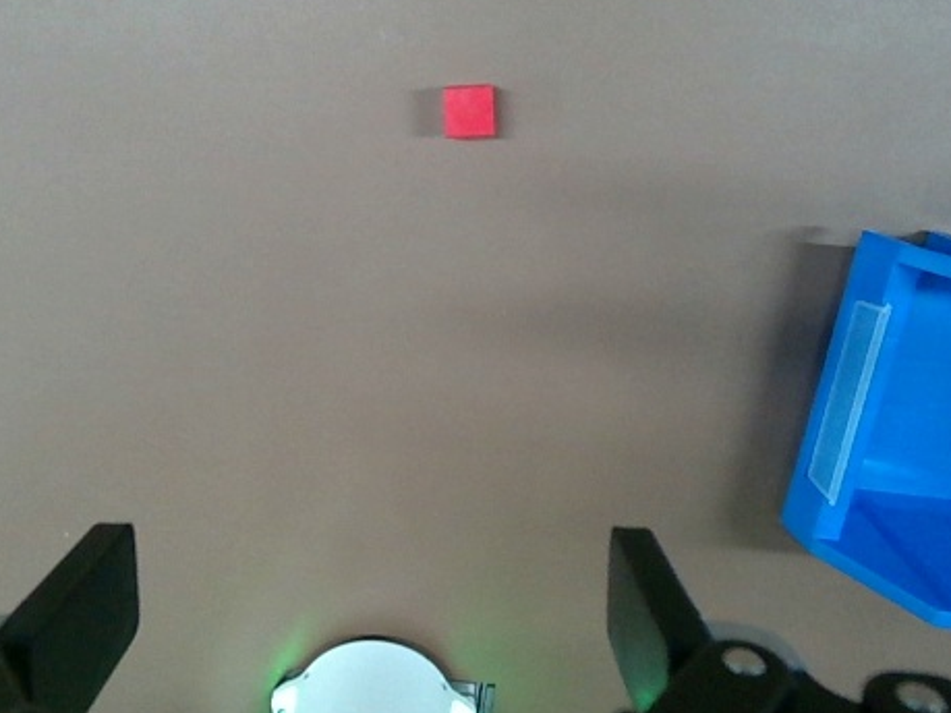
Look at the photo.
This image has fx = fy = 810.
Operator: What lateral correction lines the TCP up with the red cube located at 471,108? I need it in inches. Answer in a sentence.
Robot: For the fingers to line up with the red cube located at 471,108, the hand should shift 1.7 inches right.
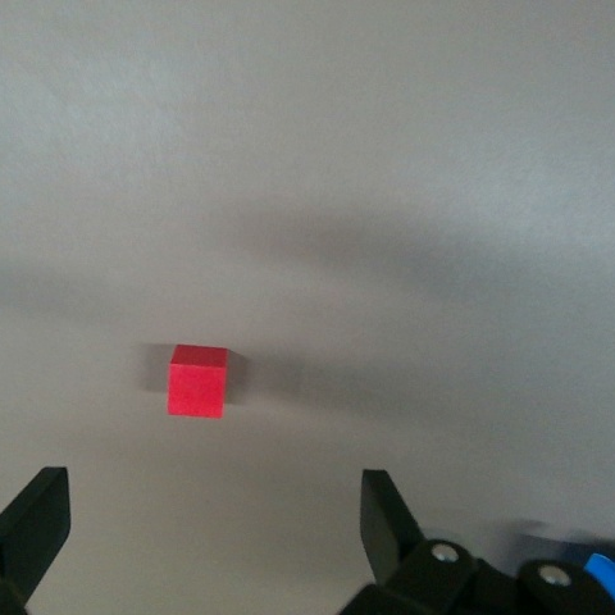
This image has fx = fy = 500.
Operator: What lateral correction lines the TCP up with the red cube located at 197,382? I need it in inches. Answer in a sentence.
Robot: For the fingers to line up with the red cube located at 197,382, the hand should shift 0.7 inches left.
